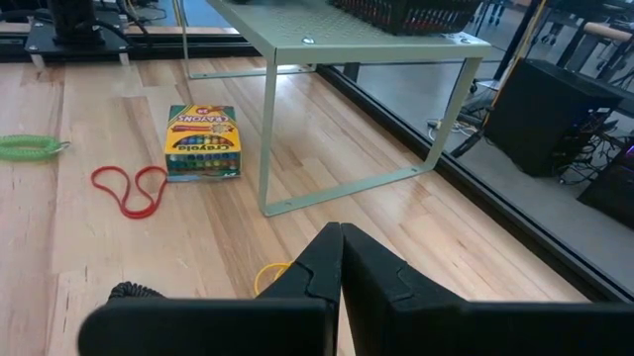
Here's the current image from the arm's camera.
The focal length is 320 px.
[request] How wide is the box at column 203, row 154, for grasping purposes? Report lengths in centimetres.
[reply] 7.2 cm.
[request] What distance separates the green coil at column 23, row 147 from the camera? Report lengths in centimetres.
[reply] 31.5 cm.
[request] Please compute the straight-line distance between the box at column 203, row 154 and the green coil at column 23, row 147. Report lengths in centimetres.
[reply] 17.9 cm.
